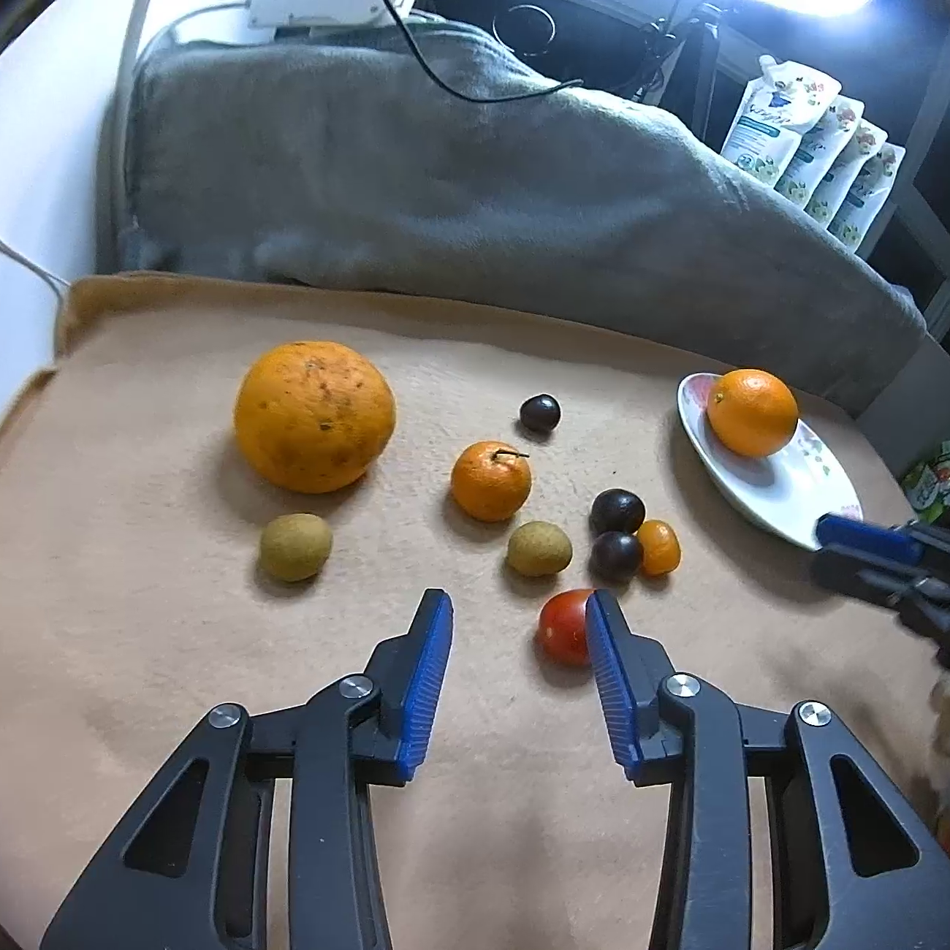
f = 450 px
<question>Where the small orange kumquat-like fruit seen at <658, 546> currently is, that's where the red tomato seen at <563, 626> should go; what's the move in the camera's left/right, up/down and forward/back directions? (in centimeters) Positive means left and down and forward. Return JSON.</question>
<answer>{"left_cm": -5.1, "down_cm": -2.3, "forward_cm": 4.7}</answer>
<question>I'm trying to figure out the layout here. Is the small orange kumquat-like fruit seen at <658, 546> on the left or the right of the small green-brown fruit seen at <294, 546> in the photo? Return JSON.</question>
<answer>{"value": "right"}</answer>
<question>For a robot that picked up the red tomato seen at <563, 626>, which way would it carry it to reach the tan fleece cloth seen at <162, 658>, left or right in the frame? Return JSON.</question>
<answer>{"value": "left"}</answer>
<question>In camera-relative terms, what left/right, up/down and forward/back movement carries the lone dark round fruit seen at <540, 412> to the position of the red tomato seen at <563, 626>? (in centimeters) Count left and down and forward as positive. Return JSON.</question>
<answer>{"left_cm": -0.5, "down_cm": 9.4, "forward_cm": -9.2}</answer>
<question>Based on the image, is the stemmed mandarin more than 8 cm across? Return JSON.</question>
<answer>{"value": false}</answer>
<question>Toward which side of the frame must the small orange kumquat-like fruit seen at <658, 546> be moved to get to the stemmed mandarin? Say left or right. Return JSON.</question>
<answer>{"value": "left"}</answer>
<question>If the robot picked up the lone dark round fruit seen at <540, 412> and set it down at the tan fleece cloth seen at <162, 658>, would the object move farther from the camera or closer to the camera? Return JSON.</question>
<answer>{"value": "closer"}</answer>
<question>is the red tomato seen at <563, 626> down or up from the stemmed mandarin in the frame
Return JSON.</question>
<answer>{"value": "down"}</answer>
